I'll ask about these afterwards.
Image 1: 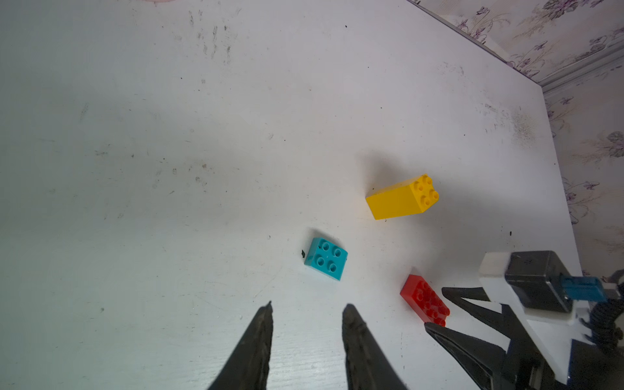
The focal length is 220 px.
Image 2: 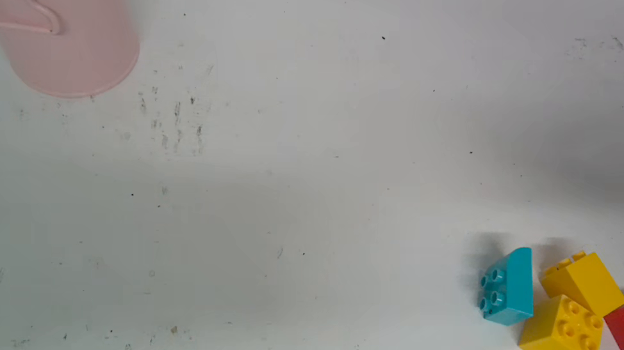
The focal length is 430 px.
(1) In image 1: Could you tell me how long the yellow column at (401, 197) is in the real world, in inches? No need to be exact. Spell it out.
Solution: Three inches.
